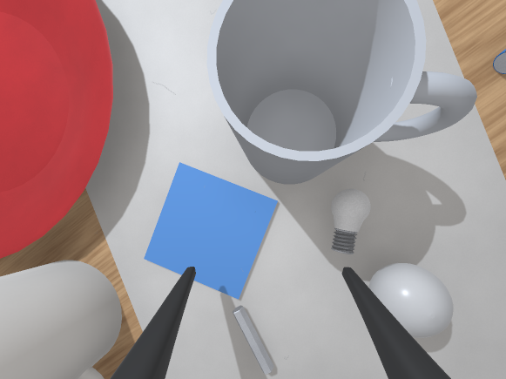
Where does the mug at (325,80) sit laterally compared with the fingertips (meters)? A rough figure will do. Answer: right 0.03 meters
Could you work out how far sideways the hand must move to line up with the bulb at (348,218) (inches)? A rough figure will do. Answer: right 2 inches
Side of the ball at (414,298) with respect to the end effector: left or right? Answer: right
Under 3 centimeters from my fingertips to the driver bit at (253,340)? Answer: no
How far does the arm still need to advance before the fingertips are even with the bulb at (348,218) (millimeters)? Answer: 13 millimeters
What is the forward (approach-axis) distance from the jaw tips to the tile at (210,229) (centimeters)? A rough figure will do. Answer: 3 centimeters
